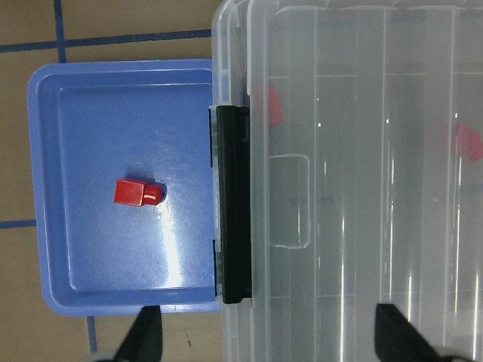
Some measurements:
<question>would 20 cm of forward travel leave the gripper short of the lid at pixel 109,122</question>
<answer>Yes.</answer>
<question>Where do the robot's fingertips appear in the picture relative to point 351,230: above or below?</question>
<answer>In the picture, the robot's fingertips are below point 351,230.</answer>
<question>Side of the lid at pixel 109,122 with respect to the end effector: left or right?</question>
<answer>Left.</answer>
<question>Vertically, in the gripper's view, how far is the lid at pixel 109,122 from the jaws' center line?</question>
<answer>10.5 cm up in the wrist view.</answer>
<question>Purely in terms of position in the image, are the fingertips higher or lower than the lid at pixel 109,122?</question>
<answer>The fingertips are lower in the image.</answer>
